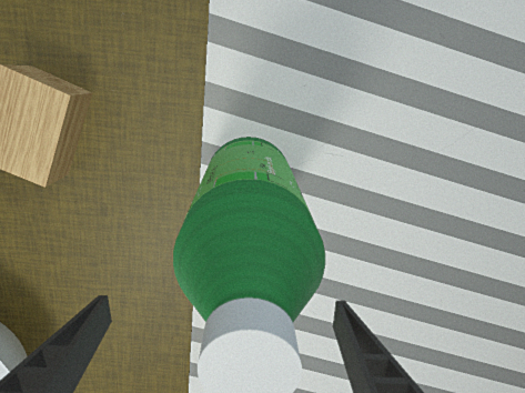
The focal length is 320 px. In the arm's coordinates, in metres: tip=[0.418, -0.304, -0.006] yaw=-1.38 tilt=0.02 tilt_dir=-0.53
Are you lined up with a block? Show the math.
Block: at (34, 123)
Spot straight below the gripper: (228, 242)
Gap right in the picture ≈ -0.138 m
Gap up in the picture ≈ 0.047 m
Picture right, in the arm's axes = (cos(yaw), sin(yaw)) = (cos(-1.38), sin(-1.38)) = (0.190, -0.982)
Picture up, in the arm's axes = (-sin(yaw), cos(yaw)) = (0.982, 0.190)
Move = gap right × picture right + gap up × picture up = -0.138 × (0.190, -0.982) + 0.047 × (0.982, 0.190) = (0.020, 0.144) m
New position = tip + move = (0.418, -0.304) + (0.020, 0.144) = (0.438, -0.160) m
Length of the move = √(0.020² + 0.144²) = 0.145 m
Lined up (within 0.02 m)? 0.145 ≥ 0.02, so no
